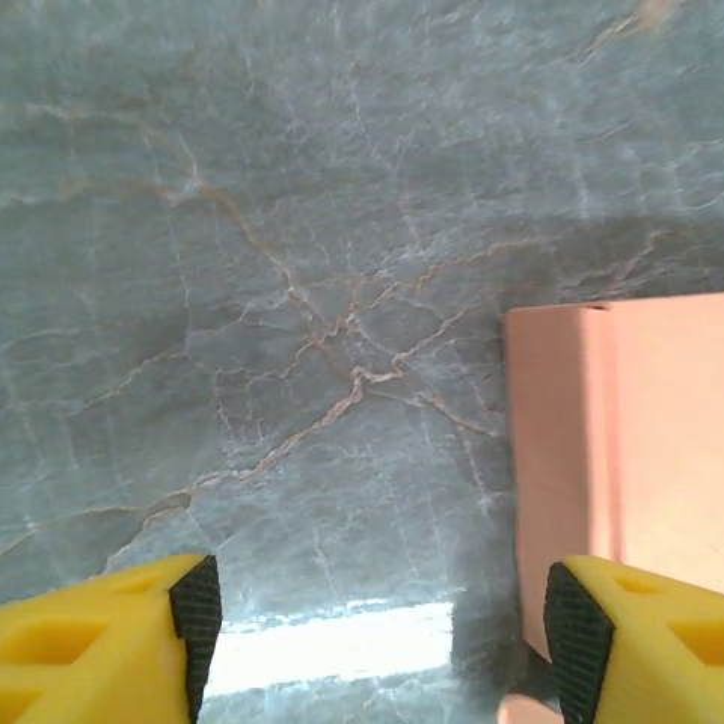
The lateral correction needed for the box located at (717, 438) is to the right.
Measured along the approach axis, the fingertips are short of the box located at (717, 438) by 0.054 m.
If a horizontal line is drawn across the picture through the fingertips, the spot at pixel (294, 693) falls below it.
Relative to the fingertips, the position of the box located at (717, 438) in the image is higher.
